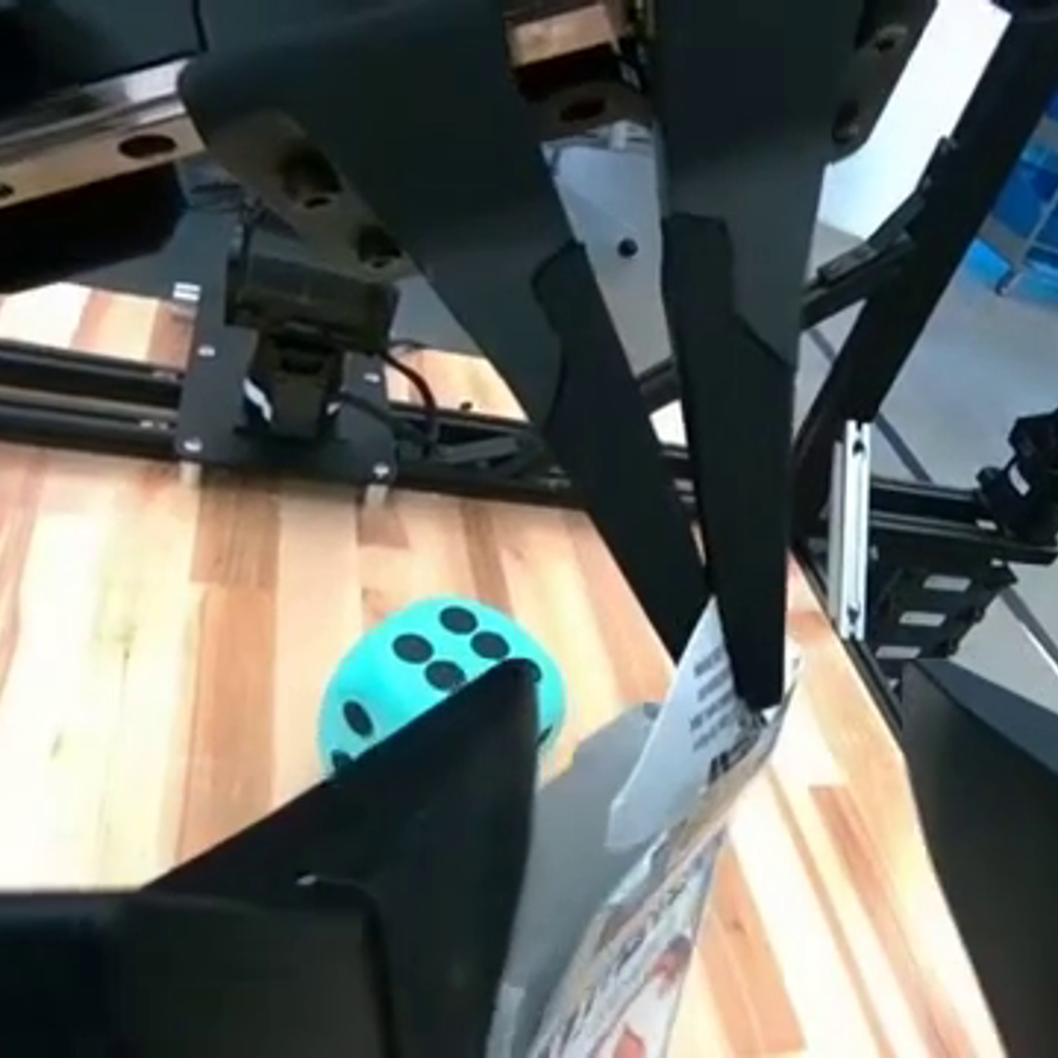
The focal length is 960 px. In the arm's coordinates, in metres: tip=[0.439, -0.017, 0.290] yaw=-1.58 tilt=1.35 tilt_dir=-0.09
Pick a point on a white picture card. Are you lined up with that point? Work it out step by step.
White picture card: at (689, 774)
Where the gripper would land if lowered straight down: (737, 703)
Error right in the picture ≈ -0.006 m
Error up in the picture ≈ -0.011 m
Picture right, in the arm's axes = (cos(yaw), sin(yaw)) = (cos(-1.58), sin(-1.58)) = (-0.009, -1.000)
Picture up, in the arm's axes = (-sin(yaw), cos(yaw)) = (1.000, -0.009)
Move = error right × picture right + error up × picture up = -0.006 × (-0.009, -1.000) + (-0.011) × (1.000, -0.009) = (-0.011, 0.006) m
Goal = tip + move = (0.439, -0.017) + (-0.011, 0.006) = (0.428, -0.011) m
Length of the move = √((-0.011)² + 0.006²) = 0.013 m
Lined up (within 0.02 m)? 0.013 < 0.02, so yes
